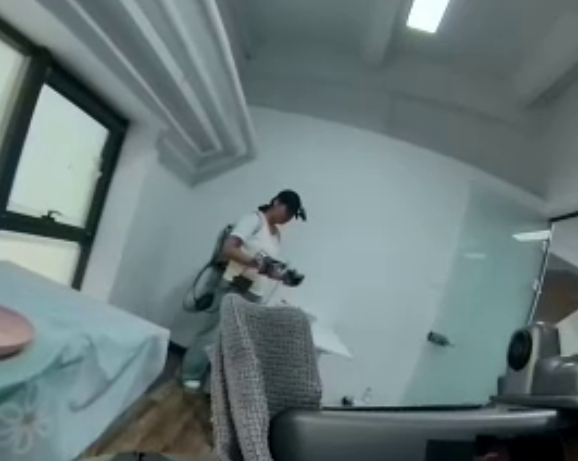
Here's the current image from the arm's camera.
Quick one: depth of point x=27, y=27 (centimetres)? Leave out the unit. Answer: 107.9
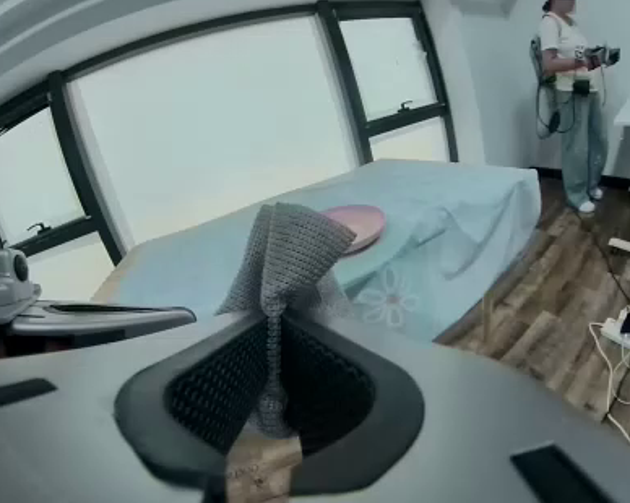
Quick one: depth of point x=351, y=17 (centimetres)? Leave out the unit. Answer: 117.9
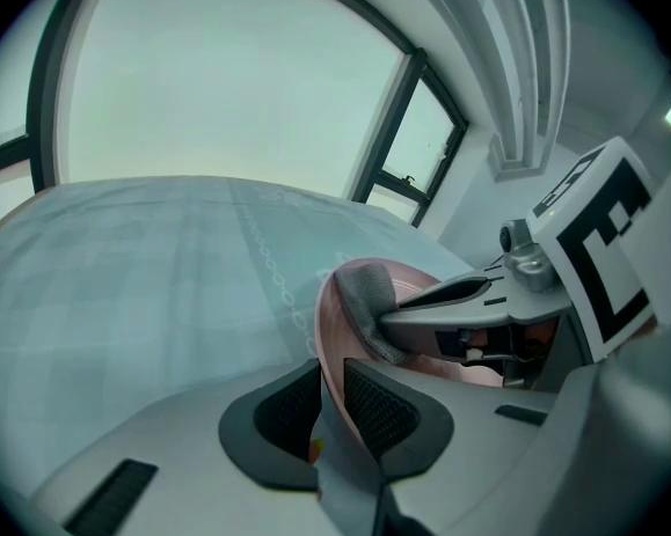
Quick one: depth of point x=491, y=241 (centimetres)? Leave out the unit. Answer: 126.2
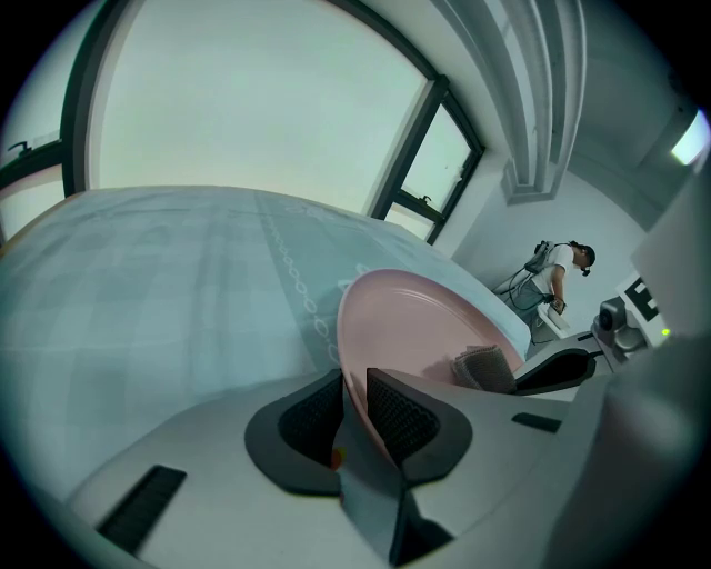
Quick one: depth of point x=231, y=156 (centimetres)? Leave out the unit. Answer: 53.2
